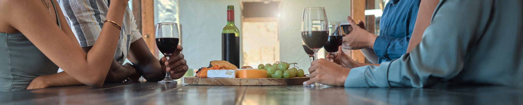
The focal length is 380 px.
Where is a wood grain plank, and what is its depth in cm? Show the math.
Pixel: (245, 80)
Edges: (184, 80), (308, 79)
Apparent span = √((308 − 184)² + (80 − 79)²) = 124 px
True span ≈ 37.5 cm
Depth = focal length × true span / apparent span = 380 × 37.5 / 124 = 114.9 cm
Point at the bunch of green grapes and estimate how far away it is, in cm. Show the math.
Pixel: (280, 70)
Edges: (257, 67), (303, 73)
Apparent span = √((303 − 257)² + (73 − 67)²) = 46 px
True span ≈ 14.5 cm
Depth = focal length × true span / apparent span = 380 × 14.5 / 46 = 119.8 cm
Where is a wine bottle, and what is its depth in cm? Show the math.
Pixel: (230, 39)
Edges: (229, 5), (232, 63)
Apparent span = √((232 − 229)² + (63 − 5)²) = 58 px
True span ≈ 23.9 cm
Depth = focal length × true span / apparent span = 380 × 23.9 / 58 = 156.6 cm
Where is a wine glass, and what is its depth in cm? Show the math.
Pixel: (314, 31)
Edges: (313, 8), (316, 85)
Apparent span = √((316 − 313)² + (85 − 8)²) = 77 px
True span ≈ 22.5 cm
Depth = focal length × true span / apparent span = 380 × 22.5 / 77 = 111.0 cm
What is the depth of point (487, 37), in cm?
105.7
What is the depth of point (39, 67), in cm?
128.9
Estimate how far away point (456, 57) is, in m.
0.973
